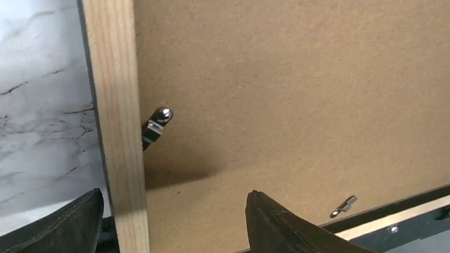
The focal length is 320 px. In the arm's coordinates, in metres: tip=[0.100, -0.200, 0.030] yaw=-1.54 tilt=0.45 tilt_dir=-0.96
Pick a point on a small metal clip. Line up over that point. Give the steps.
Small metal clip: at (345, 207)
Going straight down, the gripper lands at: (165, 180)
Error right in the image ≈ 0.139 m
Error up in the image ≈ -0.069 m
Image right, in the arm's axes = (cos(yaw), sin(yaw)) = (cos(-1.54), sin(-1.54)) = (0.031, -1.000)
Image up, in the arm's axes = (-sin(yaw), cos(yaw)) = (1.000, 0.031)
Move = error right × image right + error up × image up = 0.139 × (0.031, -1.000) + (-0.069) × (1.000, 0.031) = (-0.065, -0.141) m
Target = tip + move = (0.100, -0.200) + (-0.065, -0.141) = (0.035, -0.341) m
Length of the move = √((-0.065)² + (-0.141)²) = 0.155 m
Lined up before moving (within 0.02 m)? 0.155 ≥ 0.02, so no
